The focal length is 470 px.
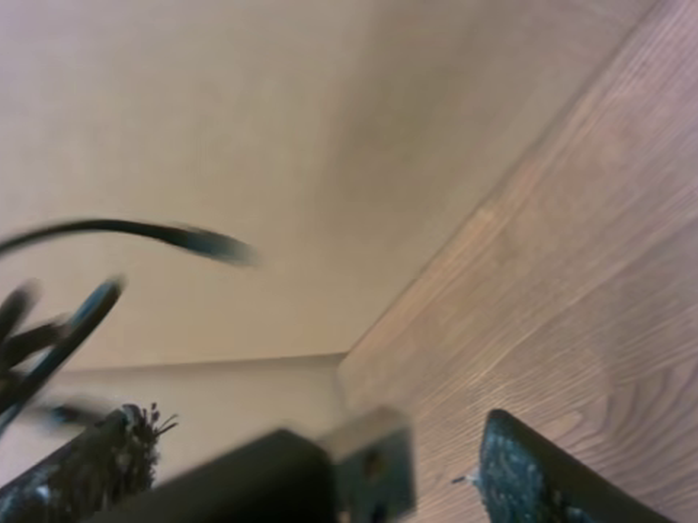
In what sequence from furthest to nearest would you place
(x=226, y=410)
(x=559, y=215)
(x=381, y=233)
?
(x=226, y=410)
(x=381, y=233)
(x=559, y=215)

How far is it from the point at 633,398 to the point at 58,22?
0.538 metres

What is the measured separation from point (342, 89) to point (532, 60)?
0.583ft

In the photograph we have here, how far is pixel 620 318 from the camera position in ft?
1.459

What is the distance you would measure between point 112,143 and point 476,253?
0.433 meters

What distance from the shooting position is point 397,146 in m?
0.470

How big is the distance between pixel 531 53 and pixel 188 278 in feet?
1.405

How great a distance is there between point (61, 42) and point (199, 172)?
5.93 inches

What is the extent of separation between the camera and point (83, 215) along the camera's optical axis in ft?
1.391

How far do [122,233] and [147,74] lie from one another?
183 mm

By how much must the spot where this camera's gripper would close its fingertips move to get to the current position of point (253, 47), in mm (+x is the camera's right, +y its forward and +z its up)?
(-64, 245, 191)

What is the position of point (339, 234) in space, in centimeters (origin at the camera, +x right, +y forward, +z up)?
(-1.2, 56.7, 3.2)

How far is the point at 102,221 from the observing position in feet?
1.433

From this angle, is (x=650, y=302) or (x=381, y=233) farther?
(x=381, y=233)

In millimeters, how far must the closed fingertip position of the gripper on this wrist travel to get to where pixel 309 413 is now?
832

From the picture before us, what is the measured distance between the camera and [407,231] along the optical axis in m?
0.604

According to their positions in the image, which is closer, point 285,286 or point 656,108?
point 656,108

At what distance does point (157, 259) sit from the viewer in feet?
1.669

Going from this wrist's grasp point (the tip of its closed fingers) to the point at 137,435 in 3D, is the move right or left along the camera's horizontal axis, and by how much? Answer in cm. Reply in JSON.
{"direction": "left", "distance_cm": 3.1}

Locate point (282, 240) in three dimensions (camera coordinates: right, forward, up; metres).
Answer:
(-0.077, 0.544, 0.024)

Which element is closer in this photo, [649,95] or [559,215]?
[649,95]

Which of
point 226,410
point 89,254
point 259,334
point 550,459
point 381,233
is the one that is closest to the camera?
point 550,459

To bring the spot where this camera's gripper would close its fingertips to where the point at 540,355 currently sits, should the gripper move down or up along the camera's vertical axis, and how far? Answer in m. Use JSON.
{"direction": "down", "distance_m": 0.067}

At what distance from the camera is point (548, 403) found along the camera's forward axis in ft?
1.682

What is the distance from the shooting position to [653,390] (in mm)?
420

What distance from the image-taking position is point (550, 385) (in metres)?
0.511

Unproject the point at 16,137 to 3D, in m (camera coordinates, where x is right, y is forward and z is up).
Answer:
(-0.252, 0.341, 0.094)
